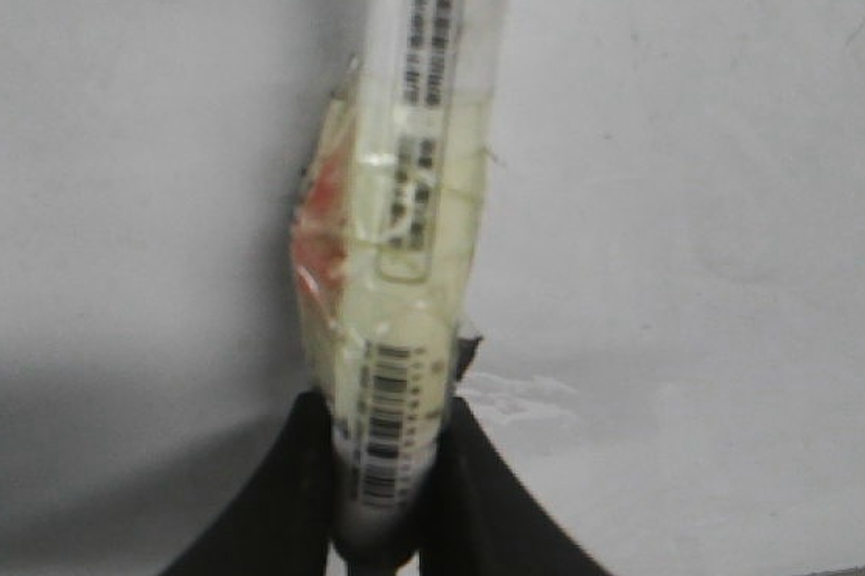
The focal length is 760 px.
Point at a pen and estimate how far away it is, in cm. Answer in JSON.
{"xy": [421, 173], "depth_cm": 8.9}
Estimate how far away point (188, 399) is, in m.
0.128
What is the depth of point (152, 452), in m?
0.132
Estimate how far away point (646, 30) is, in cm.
11.3
